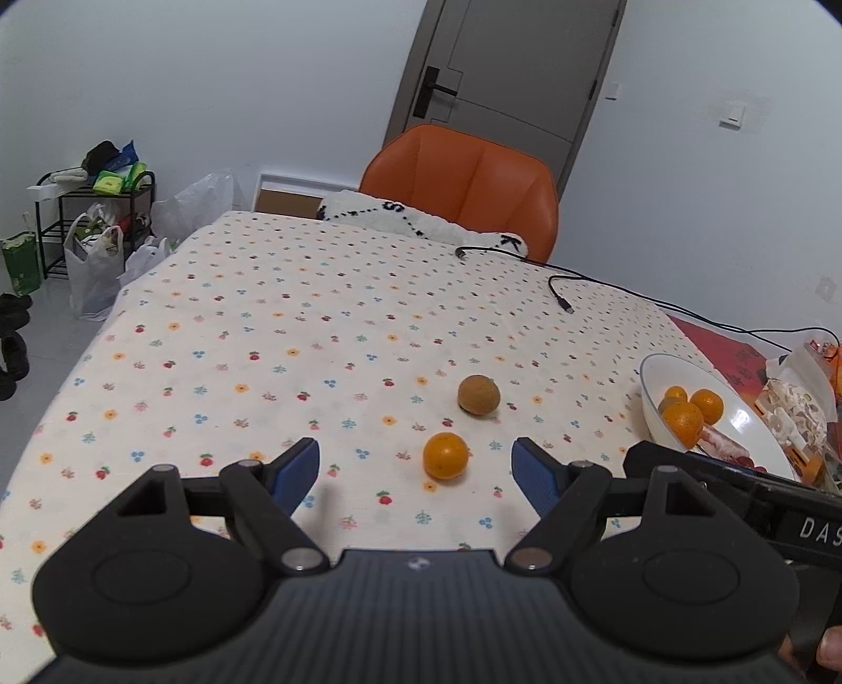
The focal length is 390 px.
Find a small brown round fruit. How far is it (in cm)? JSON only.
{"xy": [478, 398], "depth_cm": 24.2}
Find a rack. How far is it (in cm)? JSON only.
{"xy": [130, 238], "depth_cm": 126.8}
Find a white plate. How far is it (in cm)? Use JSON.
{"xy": [662, 371], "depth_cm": 32.5}
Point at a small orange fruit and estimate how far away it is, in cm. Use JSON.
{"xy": [682, 416], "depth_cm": 24.6}
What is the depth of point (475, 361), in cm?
30.4
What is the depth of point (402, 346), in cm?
29.5
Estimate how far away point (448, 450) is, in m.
0.195
